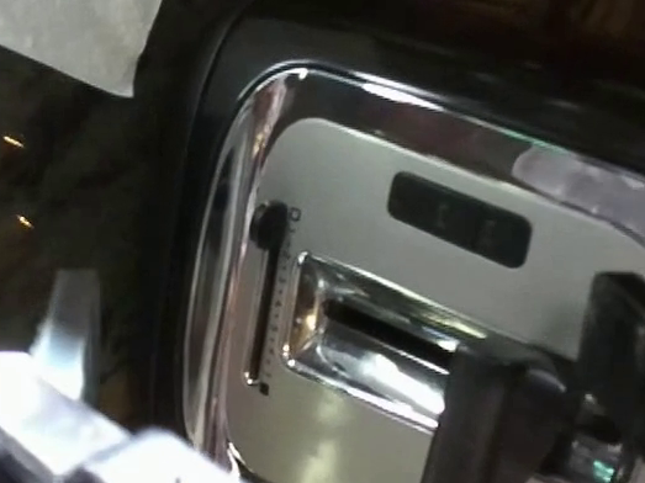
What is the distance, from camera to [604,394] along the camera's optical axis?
0.163 meters

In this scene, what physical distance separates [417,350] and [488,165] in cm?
5.1

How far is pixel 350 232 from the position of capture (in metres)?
0.240

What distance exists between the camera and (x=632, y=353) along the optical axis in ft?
0.507

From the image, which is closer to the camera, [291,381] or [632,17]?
[291,381]

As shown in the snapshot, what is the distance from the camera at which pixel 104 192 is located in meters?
0.272

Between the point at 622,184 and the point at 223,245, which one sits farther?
the point at 223,245

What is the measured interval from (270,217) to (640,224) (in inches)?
3.66

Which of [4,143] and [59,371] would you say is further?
[4,143]

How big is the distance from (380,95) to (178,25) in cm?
7.8

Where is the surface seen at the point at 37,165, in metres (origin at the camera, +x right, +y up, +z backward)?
(-0.081, 0.022, -0.250)

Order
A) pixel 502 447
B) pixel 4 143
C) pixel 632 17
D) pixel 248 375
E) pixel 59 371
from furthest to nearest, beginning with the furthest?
1. pixel 632 17
2. pixel 248 375
3. pixel 4 143
4. pixel 502 447
5. pixel 59 371

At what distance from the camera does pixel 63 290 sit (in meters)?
0.141

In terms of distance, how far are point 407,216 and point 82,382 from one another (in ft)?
0.397

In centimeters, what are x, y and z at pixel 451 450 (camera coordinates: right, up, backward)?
(2.6, -4.4, -19.9)

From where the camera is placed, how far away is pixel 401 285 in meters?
0.234

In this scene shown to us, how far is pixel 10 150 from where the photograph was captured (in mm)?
242

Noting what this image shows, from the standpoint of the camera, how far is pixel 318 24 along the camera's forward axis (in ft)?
0.827

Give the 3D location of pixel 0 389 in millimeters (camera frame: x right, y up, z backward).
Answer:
(-41, -19, -110)

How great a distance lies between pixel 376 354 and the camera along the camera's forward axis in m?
0.244

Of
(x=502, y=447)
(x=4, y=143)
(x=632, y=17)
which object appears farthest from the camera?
(x=632, y=17)

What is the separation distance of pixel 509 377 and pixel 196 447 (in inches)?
4.41

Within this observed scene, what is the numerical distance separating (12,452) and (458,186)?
14.3 cm
